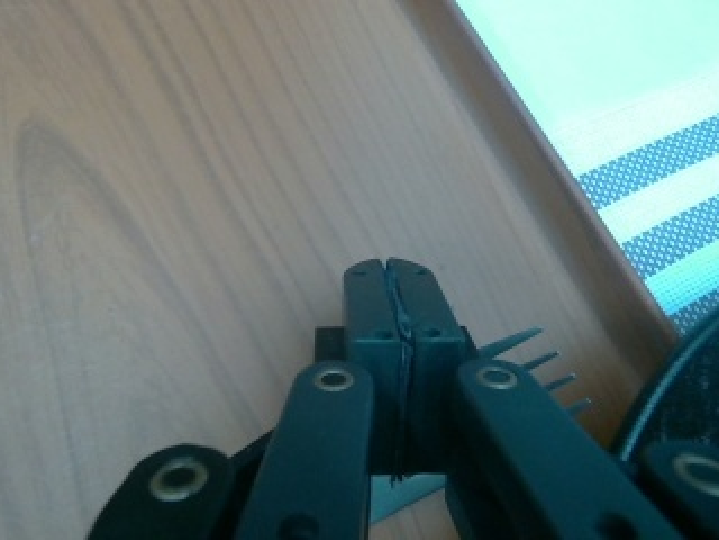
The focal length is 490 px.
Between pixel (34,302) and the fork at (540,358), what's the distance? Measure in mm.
123mm
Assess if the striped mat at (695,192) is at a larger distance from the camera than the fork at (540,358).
yes
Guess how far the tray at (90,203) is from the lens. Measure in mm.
120mm
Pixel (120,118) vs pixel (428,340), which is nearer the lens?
pixel (428,340)
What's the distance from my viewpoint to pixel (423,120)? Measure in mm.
143mm
